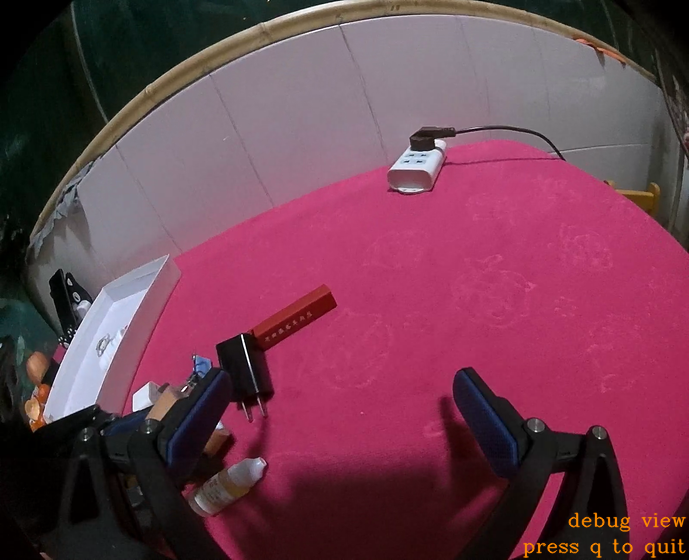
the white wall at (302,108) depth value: 31 centimeters
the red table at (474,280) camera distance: 18 centimeters
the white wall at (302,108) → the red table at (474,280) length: 33 centimeters
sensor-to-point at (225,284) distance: 29 centimeters
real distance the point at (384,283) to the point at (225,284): 19 centimeters
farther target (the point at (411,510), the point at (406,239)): the point at (406,239)
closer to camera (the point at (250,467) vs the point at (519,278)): the point at (250,467)
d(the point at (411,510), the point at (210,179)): 46 centimeters
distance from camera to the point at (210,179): 36 centimeters
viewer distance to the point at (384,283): 21 centimeters
